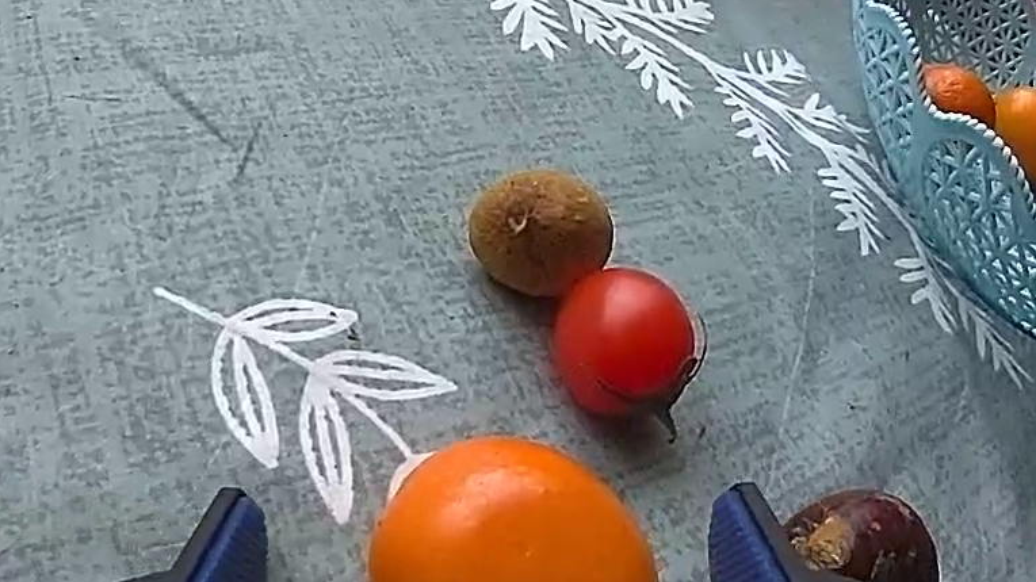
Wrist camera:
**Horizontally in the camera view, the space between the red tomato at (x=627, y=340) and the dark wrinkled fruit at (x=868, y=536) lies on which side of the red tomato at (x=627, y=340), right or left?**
Right

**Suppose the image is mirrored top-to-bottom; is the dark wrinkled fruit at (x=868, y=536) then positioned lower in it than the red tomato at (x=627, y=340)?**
No

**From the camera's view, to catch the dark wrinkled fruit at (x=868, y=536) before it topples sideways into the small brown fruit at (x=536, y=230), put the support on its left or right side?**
Left

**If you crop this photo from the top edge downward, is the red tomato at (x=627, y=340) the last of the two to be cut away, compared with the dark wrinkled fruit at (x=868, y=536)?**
No

